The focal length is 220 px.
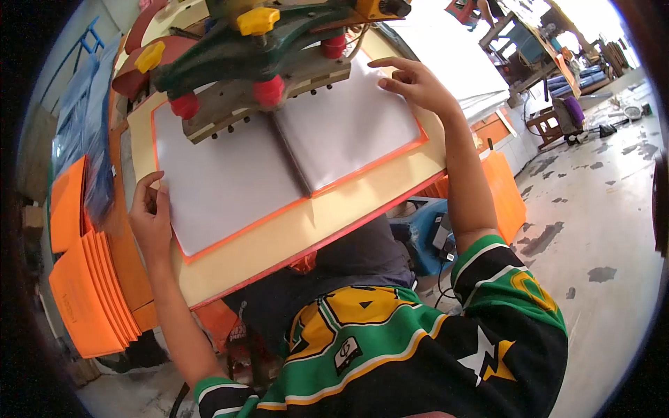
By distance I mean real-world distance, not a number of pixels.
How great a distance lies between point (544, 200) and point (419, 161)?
1061mm

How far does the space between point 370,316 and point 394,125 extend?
32.6 centimetres

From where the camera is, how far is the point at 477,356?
0.469 ft

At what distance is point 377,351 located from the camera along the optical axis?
0.212m

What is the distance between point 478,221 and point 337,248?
31.8cm

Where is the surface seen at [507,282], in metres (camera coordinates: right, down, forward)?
(0.213, 0.101, 0.202)

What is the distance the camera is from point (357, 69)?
36.1 cm

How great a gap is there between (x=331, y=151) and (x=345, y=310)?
0.268 metres

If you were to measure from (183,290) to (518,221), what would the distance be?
116.6 centimetres

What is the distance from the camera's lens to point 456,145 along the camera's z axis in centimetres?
33.1

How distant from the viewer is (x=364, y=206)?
343 mm

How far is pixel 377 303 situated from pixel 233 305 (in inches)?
18.51

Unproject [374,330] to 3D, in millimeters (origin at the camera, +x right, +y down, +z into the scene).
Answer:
(44, 174, 254)

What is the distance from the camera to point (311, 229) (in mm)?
322

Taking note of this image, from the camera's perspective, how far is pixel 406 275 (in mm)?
496

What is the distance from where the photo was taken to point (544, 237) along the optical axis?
1.812 feet

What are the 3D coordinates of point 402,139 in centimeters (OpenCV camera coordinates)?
(10.5, -11.1, 35.2)

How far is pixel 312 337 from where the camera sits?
0.314 m
